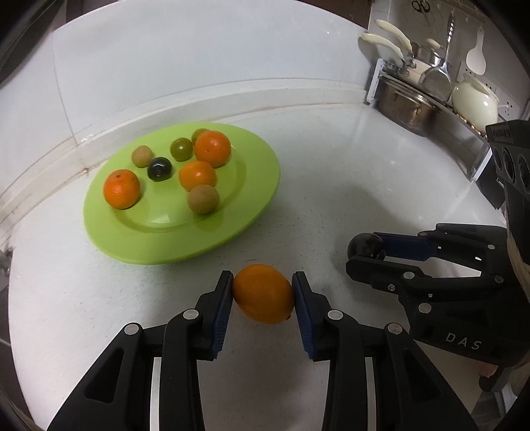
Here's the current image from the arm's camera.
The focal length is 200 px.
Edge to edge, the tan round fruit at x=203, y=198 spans 2.7 centimeters.
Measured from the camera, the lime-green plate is 15.6 centimeters away.
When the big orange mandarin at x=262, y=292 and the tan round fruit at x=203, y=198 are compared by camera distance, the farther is the tan round fruit.
